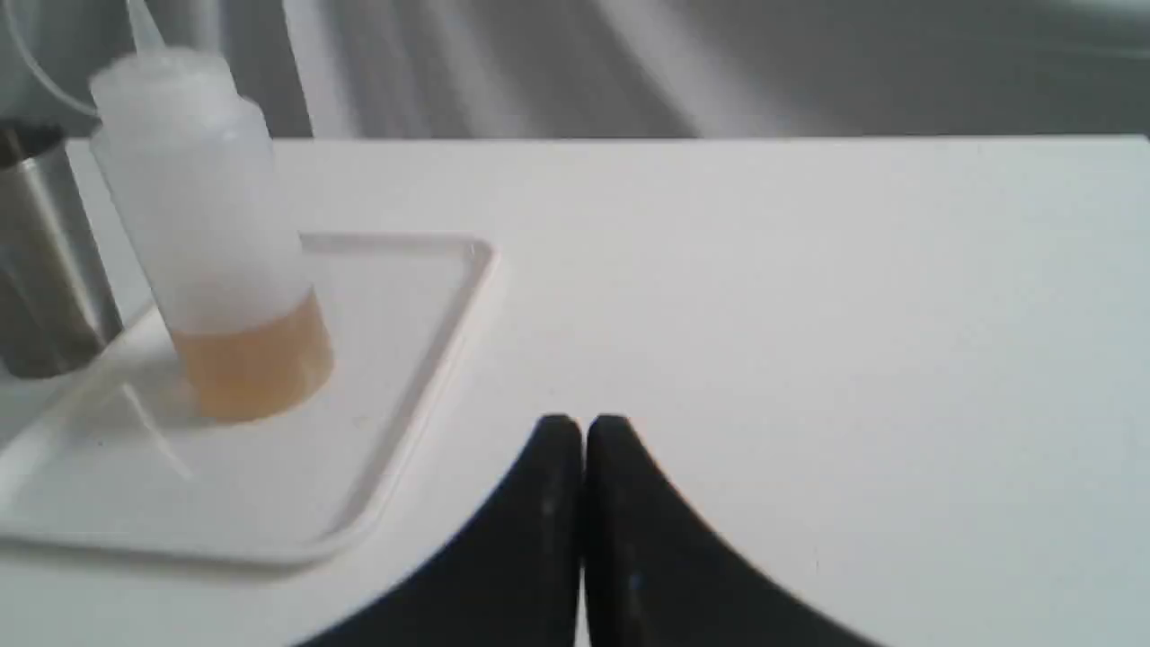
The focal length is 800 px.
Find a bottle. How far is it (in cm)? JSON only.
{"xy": [181, 142], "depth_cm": 31.7}
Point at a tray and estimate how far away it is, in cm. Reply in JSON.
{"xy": [137, 479], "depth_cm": 36.2}
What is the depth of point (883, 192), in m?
0.57
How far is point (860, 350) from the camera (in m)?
0.43
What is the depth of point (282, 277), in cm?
36.7
